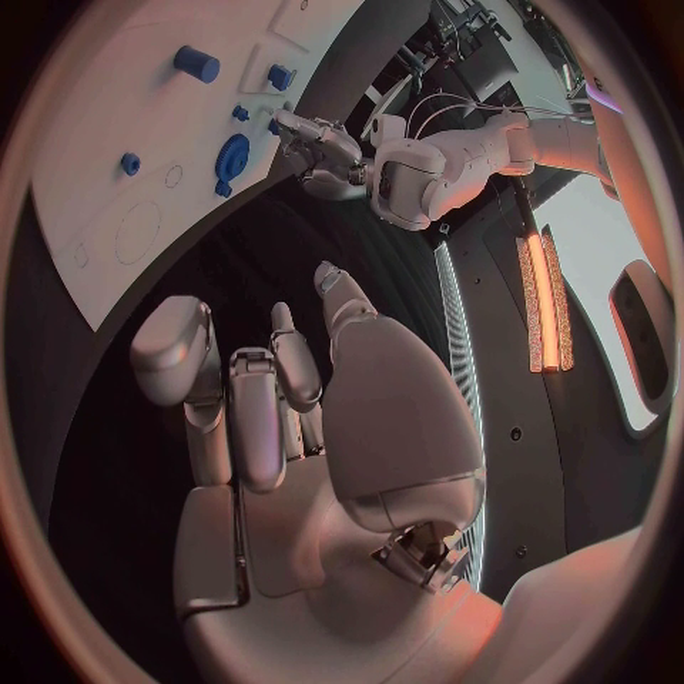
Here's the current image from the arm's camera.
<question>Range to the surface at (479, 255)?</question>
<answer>5.8 ft</answer>
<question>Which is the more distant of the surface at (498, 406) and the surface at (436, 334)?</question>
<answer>the surface at (436, 334)</answer>
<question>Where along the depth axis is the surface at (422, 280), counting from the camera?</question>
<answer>5.6 ft</answer>
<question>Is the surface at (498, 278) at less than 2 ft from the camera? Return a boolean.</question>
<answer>false</answer>
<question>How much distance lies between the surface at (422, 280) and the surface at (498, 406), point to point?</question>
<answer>3.7 ft</answer>
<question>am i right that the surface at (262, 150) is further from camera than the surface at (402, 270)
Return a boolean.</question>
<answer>false</answer>
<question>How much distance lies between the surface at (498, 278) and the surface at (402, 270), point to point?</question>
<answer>3.5 ft</answer>
